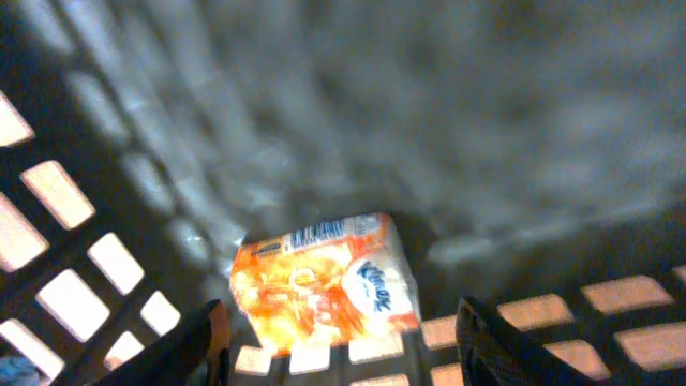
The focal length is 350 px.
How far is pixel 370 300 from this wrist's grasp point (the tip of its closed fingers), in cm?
5.5

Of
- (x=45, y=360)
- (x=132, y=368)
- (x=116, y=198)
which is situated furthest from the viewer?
(x=116, y=198)

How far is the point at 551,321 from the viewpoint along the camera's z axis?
0.466ft

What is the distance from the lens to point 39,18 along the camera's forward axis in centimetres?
12.4

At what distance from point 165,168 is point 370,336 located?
0.117 metres

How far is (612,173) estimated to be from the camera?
0.143 meters

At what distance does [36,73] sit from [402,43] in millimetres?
134

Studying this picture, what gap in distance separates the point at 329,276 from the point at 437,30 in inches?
4.08

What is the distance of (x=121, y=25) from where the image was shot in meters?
0.125

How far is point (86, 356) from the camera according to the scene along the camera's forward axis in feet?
0.422

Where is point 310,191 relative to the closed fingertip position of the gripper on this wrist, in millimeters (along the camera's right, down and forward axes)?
(-14, -35, 59)

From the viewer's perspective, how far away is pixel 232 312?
186 mm

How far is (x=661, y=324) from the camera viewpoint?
5.03 inches

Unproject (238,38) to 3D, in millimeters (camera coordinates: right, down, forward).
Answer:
(-38, -56, 125)

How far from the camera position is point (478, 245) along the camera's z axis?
162mm

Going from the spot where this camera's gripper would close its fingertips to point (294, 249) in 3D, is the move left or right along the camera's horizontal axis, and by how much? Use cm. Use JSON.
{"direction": "left", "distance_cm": 2.1}

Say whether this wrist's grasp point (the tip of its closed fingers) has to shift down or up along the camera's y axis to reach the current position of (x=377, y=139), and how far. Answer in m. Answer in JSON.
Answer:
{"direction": "up", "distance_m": 0.056}

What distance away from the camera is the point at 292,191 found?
0.507ft

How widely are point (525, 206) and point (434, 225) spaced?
0.131ft

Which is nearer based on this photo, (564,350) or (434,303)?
(564,350)

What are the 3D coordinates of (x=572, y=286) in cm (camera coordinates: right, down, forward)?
(9.8, 4.0, 14.8)

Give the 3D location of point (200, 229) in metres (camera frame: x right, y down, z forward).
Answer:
(-0.069, 0.017, 0.167)

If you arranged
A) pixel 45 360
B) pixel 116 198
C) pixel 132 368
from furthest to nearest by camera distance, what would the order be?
pixel 116 198 > pixel 45 360 > pixel 132 368

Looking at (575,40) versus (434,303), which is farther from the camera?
(434,303)

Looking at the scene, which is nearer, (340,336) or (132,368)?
(132,368)

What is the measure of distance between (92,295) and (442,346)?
0.473ft
